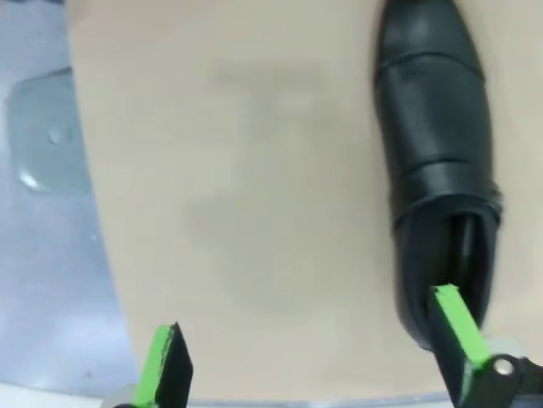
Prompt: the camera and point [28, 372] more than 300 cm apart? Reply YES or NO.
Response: NO

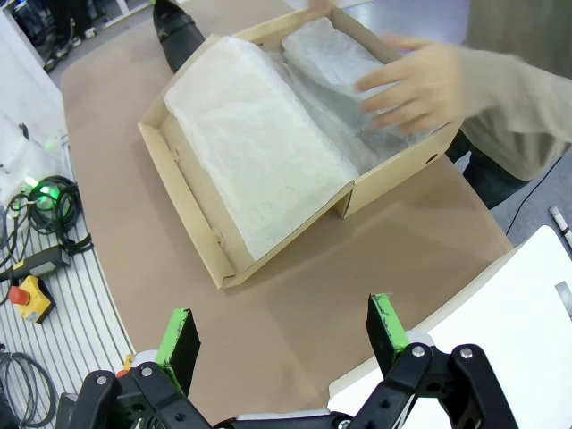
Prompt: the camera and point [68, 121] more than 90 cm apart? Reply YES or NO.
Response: NO

